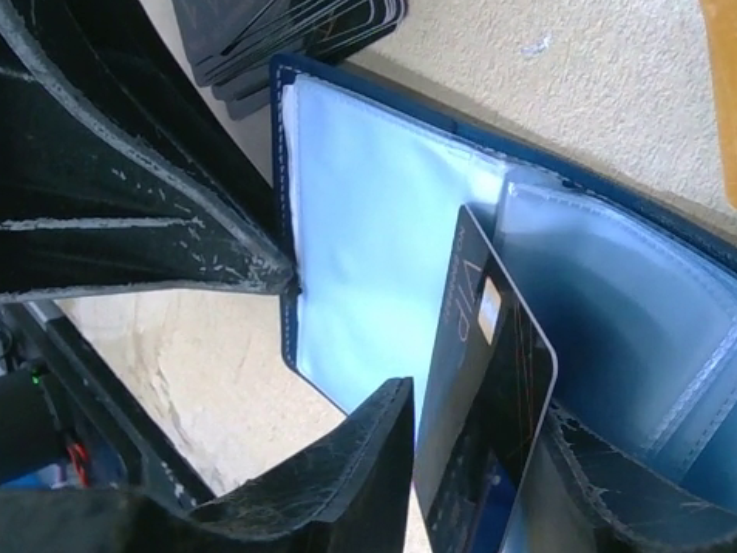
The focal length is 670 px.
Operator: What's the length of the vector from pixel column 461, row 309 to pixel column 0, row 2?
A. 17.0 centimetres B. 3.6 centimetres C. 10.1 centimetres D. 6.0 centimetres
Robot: C. 10.1 centimetres
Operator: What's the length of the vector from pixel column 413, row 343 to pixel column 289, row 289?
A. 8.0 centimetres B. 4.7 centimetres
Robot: B. 4.7 centimetres
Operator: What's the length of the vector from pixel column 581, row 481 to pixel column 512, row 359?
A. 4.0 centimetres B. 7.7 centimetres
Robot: A. 4.0 centimetres
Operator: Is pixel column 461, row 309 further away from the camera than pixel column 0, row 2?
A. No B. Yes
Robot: B. Yes
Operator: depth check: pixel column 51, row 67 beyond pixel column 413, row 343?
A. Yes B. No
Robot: B. No
